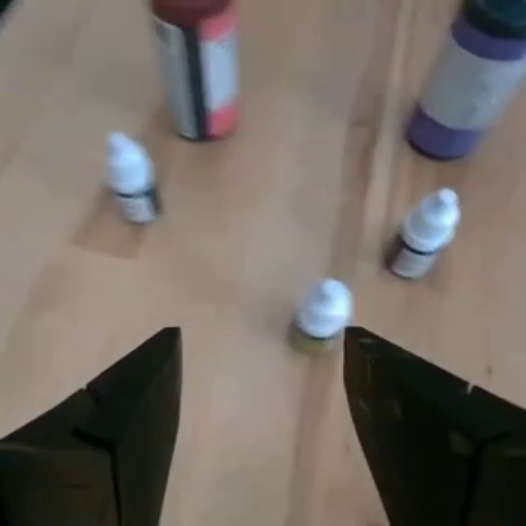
If the camera photo were rotated 360 degrees, which side of the purple bottle near column 501, row 27 would the red-labelled bottle near column 196, row 29 appear on: right or left?
A) right
B) left
B)
If the camera were centred on the purple bottle near column 501, row 27 and should pan to centre the red-labelled bottle near column 196, row 29, which pan direction would be an error, left or right?
A) right
B) left
A)
In pixel coordinates where y counts downward from the top row, which of the purple bottle near column 501, row 27 or the small white-capped bottle near column 132, row 183 has the smaller y value?
A) the purple bottle
B) the small white-capped bottle
A)
If a waterline drawn on the image rose steadily from its bottom edge, which of the small white-capped bottle near column 132, row 183 or the red-labelled bottle near column 196, row 29 would it reach last?
A) the small white-capped bottle
B) the red-labelled bottle
B)
